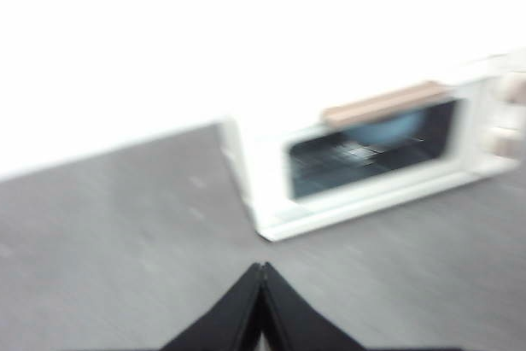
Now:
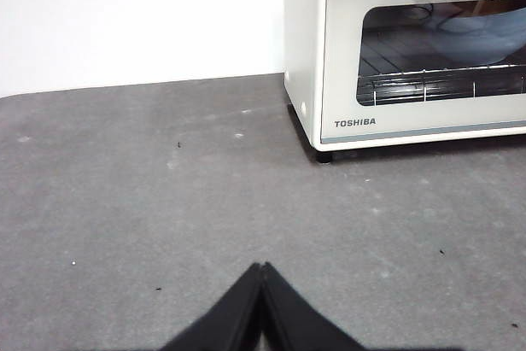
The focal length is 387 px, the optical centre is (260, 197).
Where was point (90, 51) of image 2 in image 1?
[38, 140]
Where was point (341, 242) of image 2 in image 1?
hidden
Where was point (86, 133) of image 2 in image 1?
[58, 233]
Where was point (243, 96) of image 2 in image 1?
[191, 160]
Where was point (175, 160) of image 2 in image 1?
[147, 253]
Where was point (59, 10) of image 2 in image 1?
[0, 111]
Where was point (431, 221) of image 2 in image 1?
[356, 288]
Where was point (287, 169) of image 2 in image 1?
[242, 249]
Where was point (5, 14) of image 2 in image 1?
out of view
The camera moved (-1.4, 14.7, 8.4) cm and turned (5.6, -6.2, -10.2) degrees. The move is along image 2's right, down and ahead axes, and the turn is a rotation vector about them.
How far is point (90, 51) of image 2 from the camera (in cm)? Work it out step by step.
In image 1: (38, 140)
Lens distortion: small
Without the rotation = (38, 140) rotated by (-5.6, 6.2, 10.2) degrees = (102, 148)
Parallax in y = 148 - 51 = 97 px
Pixels from centre = 148 - 197 = -49 px
Depth = (focal length · move down - pixels from centre · move ahead) / parallax = (387 · 14.7 - (-49) · 8.4) / 97 = (5688.9 - (-411.6)) / 97 = 6100.5 / 97 = 62.9 cm
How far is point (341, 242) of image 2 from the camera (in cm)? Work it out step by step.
In image 1: hidden, so can't triangulate
Estimated depth ≈ 31.4 cm
